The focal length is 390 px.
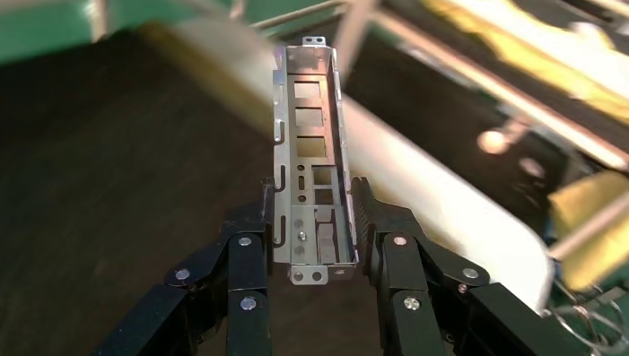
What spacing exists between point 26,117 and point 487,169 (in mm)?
1244

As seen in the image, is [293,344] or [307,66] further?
[293,344]

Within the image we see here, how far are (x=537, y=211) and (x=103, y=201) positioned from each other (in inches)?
49.58

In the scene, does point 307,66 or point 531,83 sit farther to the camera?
point 531,83

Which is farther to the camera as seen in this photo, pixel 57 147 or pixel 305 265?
pixel 57 147

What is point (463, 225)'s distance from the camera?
0.47m

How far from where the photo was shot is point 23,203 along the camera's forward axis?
0.924 ft

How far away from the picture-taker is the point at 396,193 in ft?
1.52

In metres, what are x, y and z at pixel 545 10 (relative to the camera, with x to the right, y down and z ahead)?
(0.657, -0.479, 1.162)

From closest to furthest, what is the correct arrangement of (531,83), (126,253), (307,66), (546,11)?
(307,66), (126,253), (531,83), (546,11)

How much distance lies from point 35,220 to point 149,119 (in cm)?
14.1

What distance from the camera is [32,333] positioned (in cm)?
23.9

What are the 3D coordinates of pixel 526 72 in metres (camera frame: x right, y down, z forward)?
(0.427, -0.214, 0.818)

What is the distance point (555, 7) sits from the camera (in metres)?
1.22

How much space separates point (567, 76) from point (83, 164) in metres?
0.83

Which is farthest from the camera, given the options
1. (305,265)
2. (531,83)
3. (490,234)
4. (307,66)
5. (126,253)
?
(531,83)

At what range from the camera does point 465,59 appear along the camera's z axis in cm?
83.8

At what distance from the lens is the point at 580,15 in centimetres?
121.2

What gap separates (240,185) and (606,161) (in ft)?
2.45

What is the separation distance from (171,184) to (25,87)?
16.2cm

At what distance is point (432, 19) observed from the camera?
0.87 metres

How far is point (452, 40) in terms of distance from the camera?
0.85 metres

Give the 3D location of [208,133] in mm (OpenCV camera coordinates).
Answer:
(-109, -46, 396)
